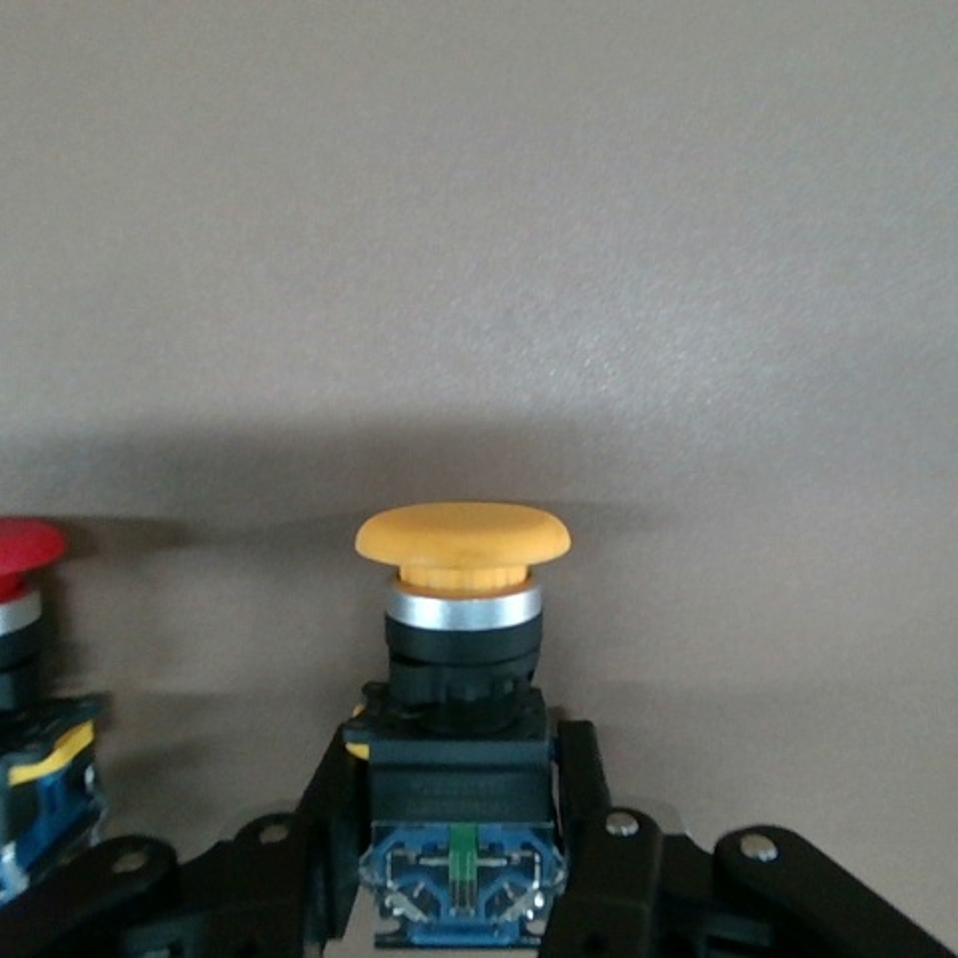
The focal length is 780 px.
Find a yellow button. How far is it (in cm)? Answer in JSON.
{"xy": [446, 547], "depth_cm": 14.0}
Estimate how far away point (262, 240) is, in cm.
15.7
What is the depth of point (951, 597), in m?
0.173
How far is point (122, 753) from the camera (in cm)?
16.7
